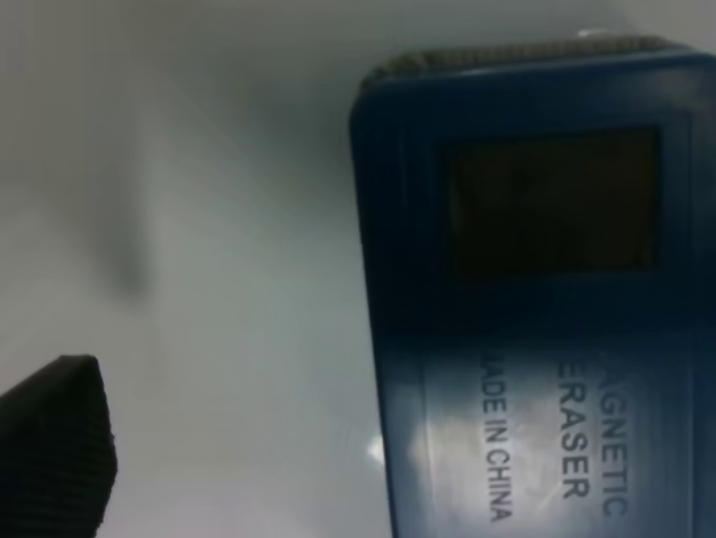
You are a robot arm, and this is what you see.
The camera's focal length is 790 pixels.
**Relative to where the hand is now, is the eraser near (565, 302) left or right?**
right

